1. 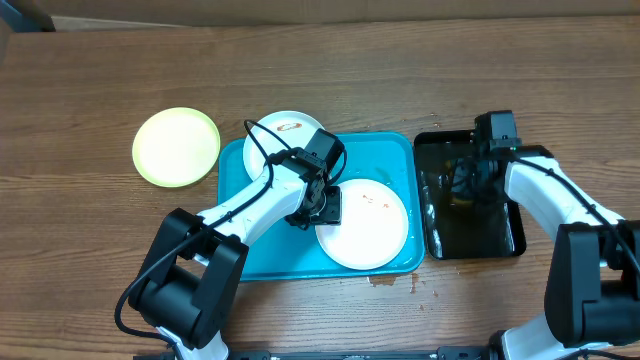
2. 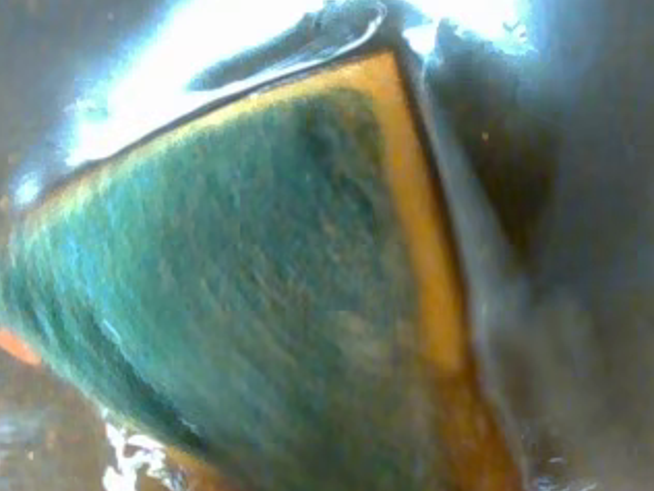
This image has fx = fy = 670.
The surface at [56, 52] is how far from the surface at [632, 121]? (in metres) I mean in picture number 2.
The distance is about 0.081 meters.
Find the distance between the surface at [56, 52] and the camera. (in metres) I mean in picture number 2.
0.100 meters from the camera.
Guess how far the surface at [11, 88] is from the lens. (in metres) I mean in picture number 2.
The camera is 0.101 meters from the surface at [11, 88].
